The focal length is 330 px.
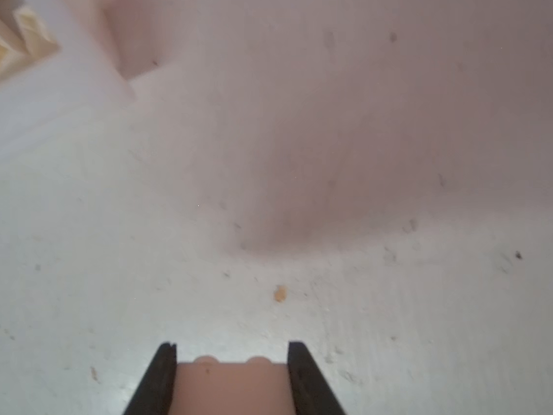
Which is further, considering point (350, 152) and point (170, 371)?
point (350, 152)

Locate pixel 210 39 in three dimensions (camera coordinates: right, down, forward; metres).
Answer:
(-0.032, -0.074, 0.145)

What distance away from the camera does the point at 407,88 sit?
0.477ft

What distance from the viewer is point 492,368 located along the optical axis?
0.524 ft

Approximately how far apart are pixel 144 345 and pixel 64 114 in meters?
0.11

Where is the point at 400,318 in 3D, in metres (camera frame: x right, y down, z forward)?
(0.052, 0.044, 0.159)

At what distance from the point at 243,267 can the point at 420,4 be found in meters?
0.13

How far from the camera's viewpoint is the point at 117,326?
0.17m

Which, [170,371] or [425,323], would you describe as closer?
[170,371]

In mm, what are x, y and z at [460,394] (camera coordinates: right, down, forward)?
(76, 73, 162)

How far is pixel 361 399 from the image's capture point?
16.5cm

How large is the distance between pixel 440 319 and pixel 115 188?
0.16 meters

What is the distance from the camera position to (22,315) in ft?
0.56

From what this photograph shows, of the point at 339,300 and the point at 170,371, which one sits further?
the point at 339,300

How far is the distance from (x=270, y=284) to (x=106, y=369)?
0.10m

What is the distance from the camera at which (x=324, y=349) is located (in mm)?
163

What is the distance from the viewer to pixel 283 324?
162 mm

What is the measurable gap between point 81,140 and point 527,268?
0.21m

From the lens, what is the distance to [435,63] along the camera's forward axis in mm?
144

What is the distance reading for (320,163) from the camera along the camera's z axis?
151 millimetres

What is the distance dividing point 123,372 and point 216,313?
0.200 ft
